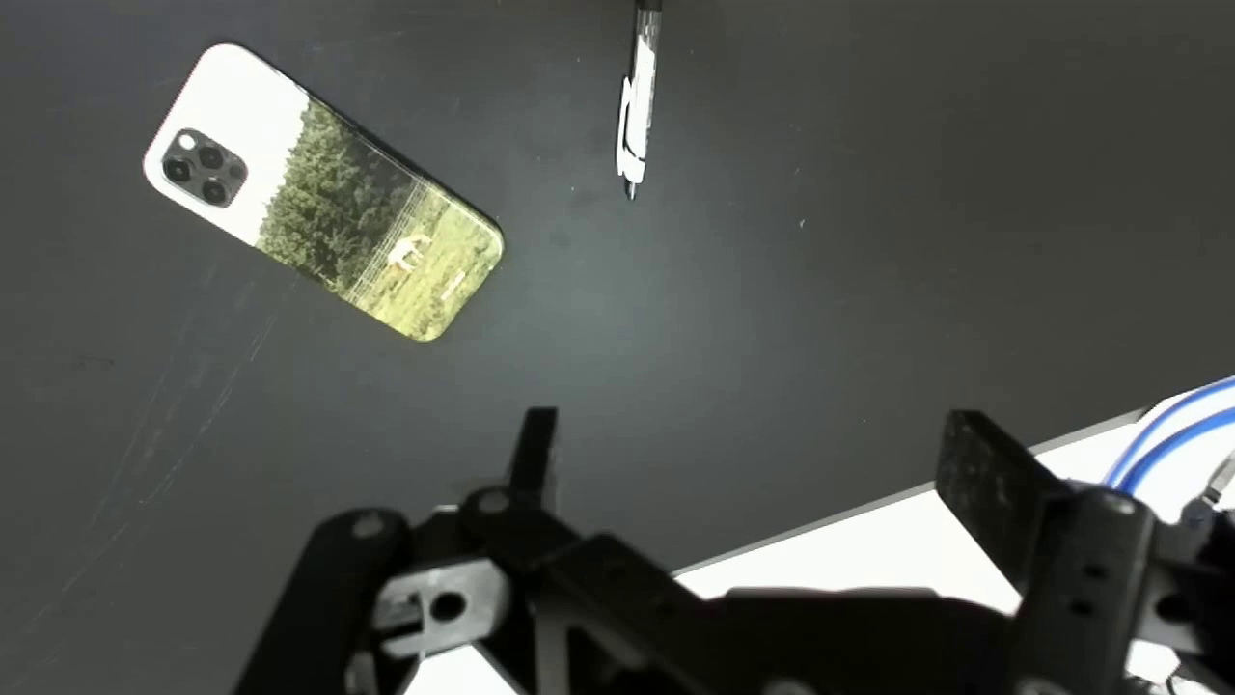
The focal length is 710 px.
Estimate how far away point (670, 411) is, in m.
0.431
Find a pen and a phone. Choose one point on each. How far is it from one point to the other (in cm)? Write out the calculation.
Pen: pixel (641, 83), depth ≈ 32.9 cm
Phone: pixel (259, 160), depth ≈ 31.5 cm
Gap in the image plane ≈ 17.5 cm
Depth gap = 32.9 - 31.5 = 1.4 cm
Total distance = sqrt(gap in the image plane^2 + depth gap^2) = sqrt(17.5^2 + 1.4^2) = 17.6 cm
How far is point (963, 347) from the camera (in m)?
0.447
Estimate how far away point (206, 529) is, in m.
0.416
